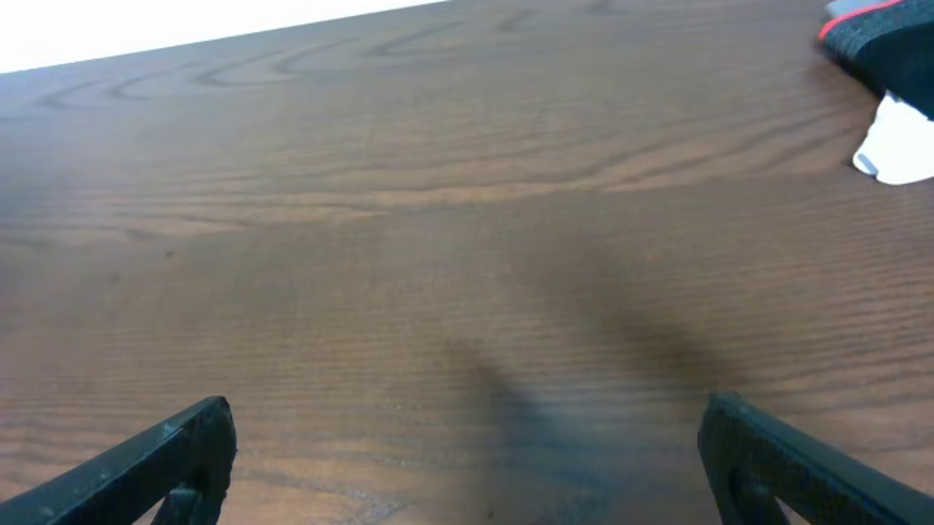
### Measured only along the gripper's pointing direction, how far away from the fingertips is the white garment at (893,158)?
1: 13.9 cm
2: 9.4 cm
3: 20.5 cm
3: 20.5 cm

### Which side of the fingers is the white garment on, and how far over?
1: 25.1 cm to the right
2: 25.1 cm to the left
1: 25.1 cm to the right

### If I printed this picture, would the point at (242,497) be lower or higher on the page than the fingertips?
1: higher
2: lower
2: lower

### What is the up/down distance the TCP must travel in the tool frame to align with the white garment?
1.2 cm up

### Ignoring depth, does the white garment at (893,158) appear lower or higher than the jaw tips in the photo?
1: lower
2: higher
2: higher

